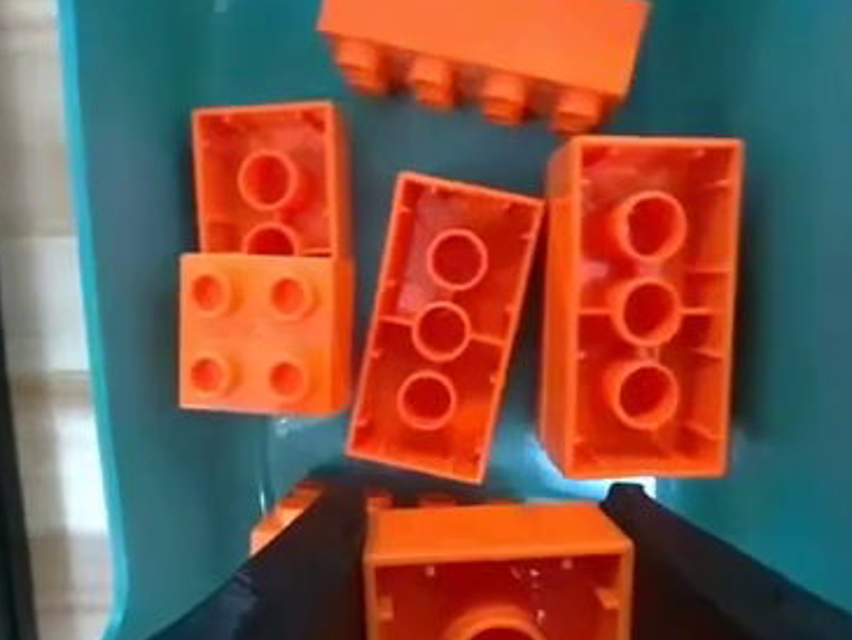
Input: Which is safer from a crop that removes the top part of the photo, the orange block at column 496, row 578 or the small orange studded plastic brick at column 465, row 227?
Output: The orange block.
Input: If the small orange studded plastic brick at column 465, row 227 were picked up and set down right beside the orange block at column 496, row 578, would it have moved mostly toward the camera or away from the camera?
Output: Toward the camera.
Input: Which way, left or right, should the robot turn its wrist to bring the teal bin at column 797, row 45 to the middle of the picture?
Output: Right.
